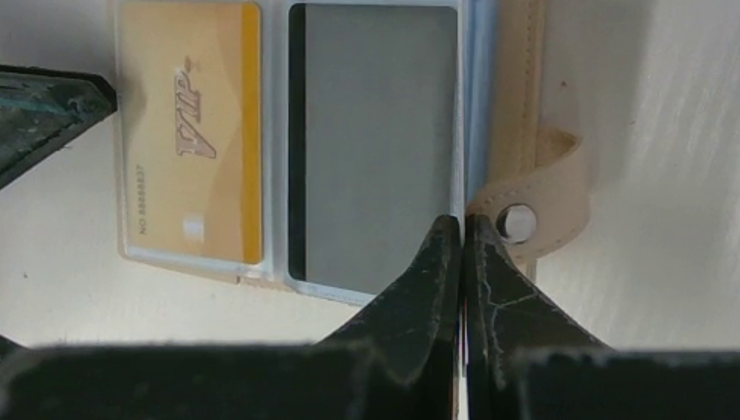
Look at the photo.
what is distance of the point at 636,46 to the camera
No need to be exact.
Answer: Around 0.16 meters
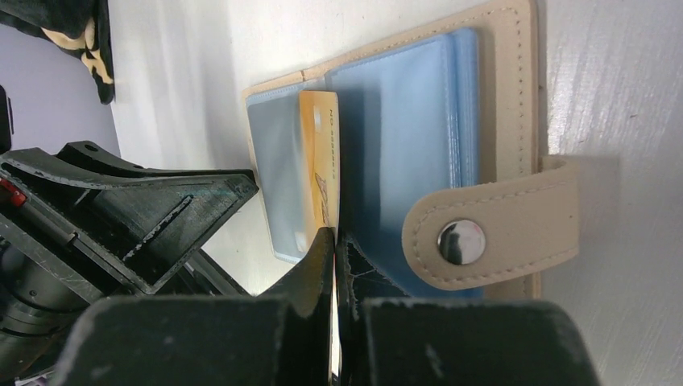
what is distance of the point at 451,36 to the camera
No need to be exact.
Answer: Around 0.10 meters
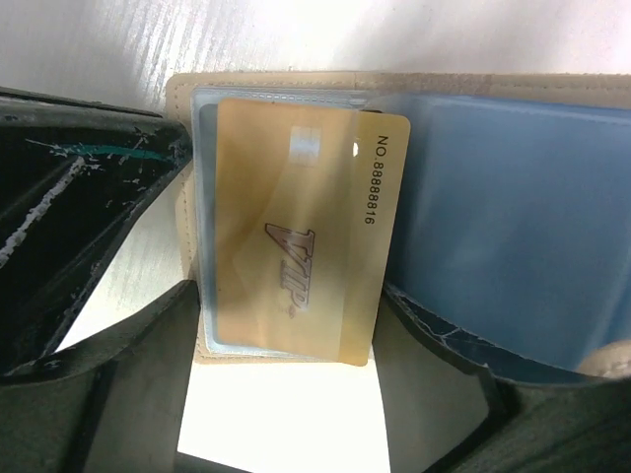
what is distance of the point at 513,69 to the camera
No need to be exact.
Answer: Around 0.14 meters
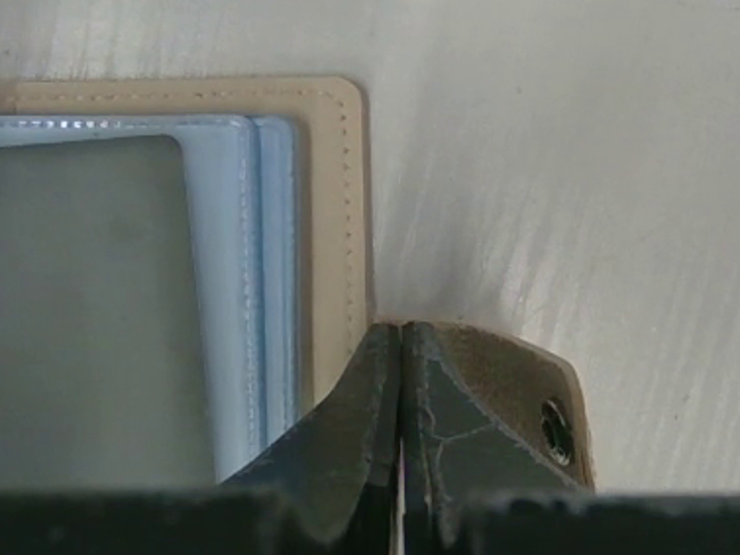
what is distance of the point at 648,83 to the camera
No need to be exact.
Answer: Around 0.15 meters
